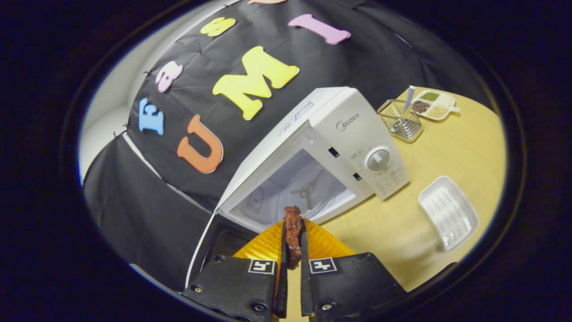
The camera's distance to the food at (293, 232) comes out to 10.6 cm.
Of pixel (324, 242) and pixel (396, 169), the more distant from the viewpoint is pixel (396, 169).
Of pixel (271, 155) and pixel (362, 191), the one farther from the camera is pixel (362, 191).
